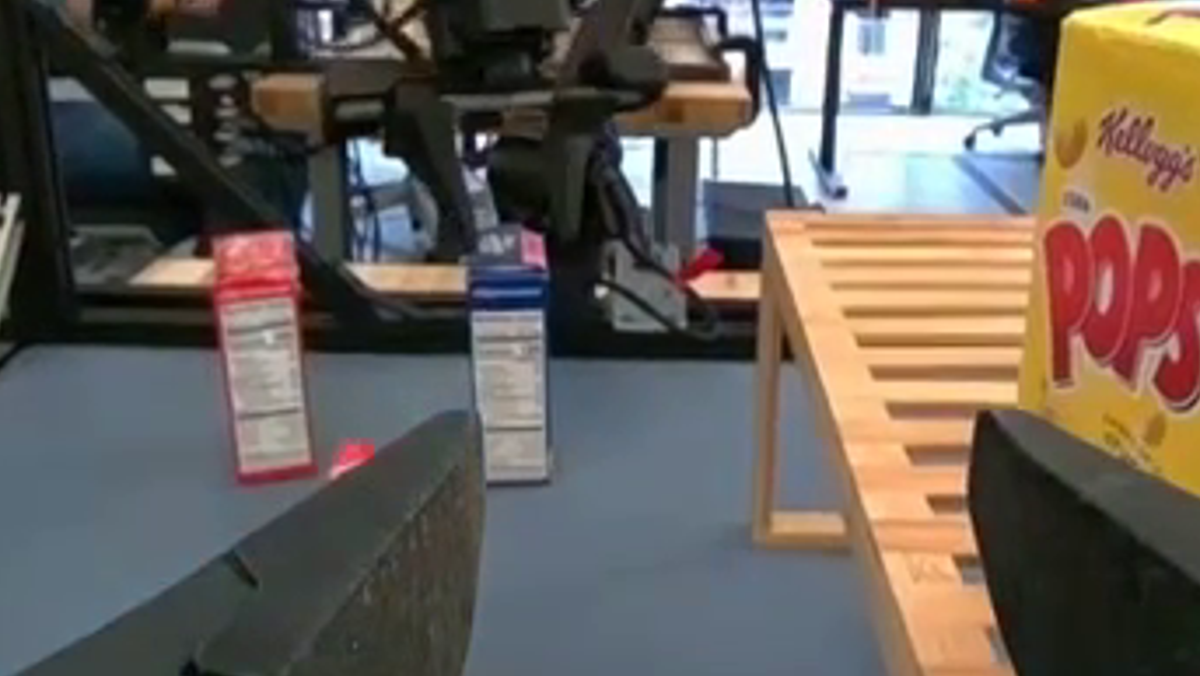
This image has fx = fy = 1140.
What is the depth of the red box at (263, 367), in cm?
61.0
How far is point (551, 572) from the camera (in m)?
0.538
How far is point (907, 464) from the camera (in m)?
0.299
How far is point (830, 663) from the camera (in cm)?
47.9
